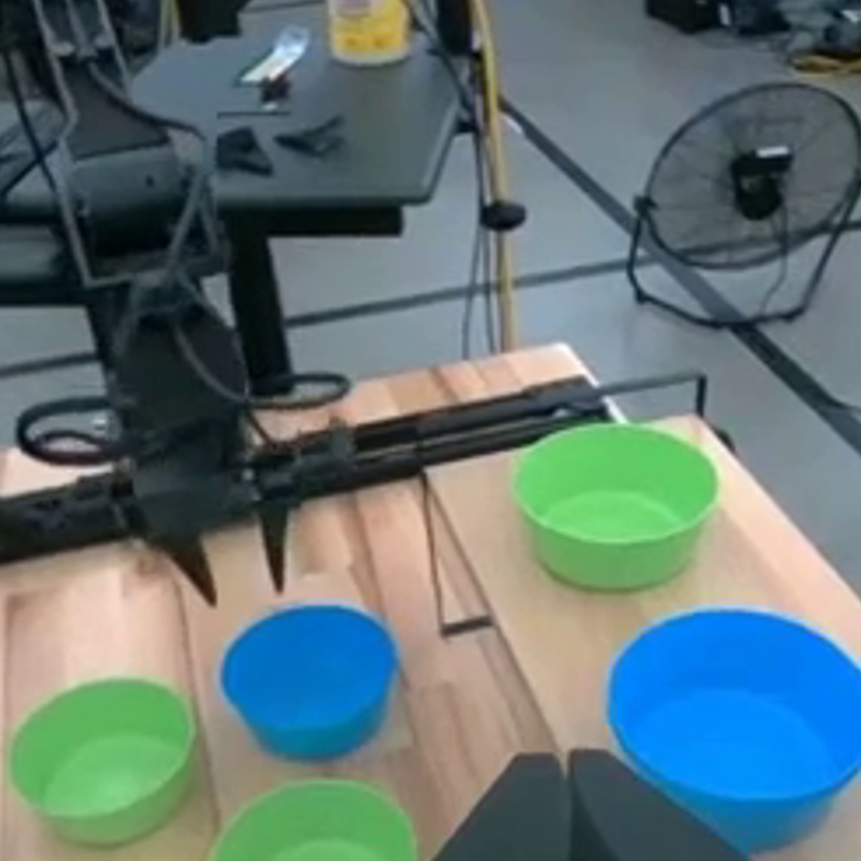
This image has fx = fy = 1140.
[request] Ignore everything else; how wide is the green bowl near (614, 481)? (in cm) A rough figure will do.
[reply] Approx. 11 cm
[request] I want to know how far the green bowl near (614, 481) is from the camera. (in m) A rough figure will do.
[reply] Approx. 0.70 m
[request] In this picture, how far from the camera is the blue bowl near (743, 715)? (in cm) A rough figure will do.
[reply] Approx. 55 cm
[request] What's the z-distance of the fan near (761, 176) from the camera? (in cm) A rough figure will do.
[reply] Approx. 283 cm
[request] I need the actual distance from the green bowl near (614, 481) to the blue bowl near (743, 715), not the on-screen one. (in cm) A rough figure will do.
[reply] Approx. 21 cm
